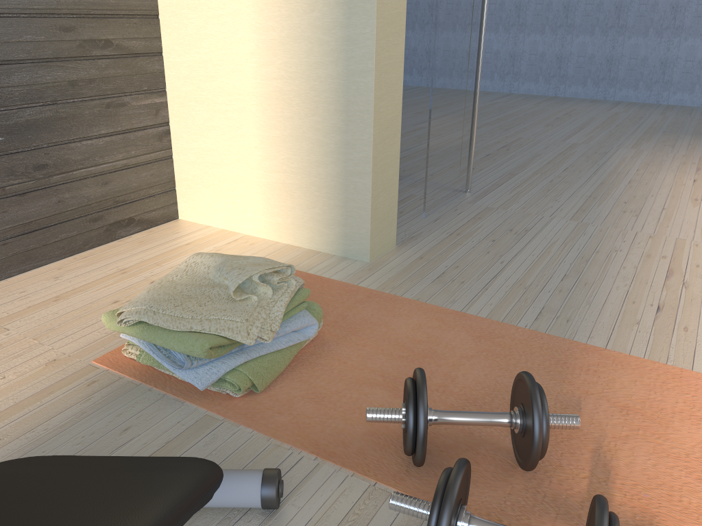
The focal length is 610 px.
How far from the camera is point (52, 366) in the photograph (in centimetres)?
142

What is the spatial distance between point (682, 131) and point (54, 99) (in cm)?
435

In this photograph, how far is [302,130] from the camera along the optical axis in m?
2.01

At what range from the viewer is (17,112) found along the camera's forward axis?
5.91 ft

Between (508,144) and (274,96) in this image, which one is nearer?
(274,96)

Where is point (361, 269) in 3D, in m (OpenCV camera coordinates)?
(0.03, 0.02, 1.99)

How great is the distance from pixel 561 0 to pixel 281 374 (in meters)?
6.11

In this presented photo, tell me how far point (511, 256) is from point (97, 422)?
1434 mm

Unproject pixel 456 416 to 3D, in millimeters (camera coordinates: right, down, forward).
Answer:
(189, 276, 1094)

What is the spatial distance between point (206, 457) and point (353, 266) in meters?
0.99

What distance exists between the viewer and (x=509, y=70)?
22.0 ft

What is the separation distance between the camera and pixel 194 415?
4.12 feet

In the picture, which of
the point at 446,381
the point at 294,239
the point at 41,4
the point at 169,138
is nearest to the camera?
the point at 446,381

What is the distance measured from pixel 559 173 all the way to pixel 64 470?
296 centimetres

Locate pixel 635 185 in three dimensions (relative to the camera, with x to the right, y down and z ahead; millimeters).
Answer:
(1427, -386, 3045)

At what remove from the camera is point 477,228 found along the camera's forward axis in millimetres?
2396

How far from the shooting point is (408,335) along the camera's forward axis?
1580 millimetres

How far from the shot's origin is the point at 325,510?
102cm

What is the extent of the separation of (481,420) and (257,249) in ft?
4.07

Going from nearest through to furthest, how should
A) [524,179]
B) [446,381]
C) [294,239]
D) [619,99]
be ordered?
[446,381]
[294,239]
[524,179]
[619,99]

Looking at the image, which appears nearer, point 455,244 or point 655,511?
point 655,511

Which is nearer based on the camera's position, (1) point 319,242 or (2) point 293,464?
(2) point 293,464

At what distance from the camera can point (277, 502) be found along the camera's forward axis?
99 cm
